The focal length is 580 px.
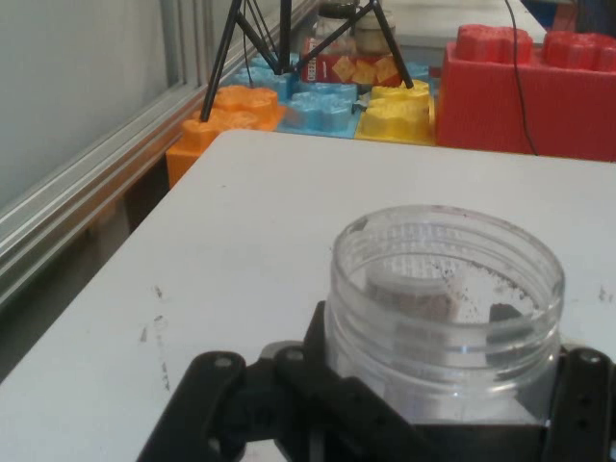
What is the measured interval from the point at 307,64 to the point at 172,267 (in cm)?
73.6

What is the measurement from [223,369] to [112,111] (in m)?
0.865

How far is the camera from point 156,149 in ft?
2.991

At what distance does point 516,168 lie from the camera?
0.725 meters

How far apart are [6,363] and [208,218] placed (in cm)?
36.7

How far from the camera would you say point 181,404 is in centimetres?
11.4

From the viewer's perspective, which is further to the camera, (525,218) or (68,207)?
(68,207)

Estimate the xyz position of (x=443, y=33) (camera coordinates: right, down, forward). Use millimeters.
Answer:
(311, -466, 1391)

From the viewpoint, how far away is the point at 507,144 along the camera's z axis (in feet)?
3.248

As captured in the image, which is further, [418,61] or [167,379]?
[418,61]

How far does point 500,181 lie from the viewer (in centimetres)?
69.1

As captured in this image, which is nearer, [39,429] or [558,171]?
[39,429]

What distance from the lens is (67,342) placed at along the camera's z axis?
1.388ft

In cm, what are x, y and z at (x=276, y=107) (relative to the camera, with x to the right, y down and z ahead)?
(-6.5, -22.7, 108.2)

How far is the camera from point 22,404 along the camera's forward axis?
0.372 metres

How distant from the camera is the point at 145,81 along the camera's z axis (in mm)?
1008

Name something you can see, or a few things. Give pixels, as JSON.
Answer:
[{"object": "jar", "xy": [446, 313]}]

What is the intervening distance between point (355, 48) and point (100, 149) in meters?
0.570
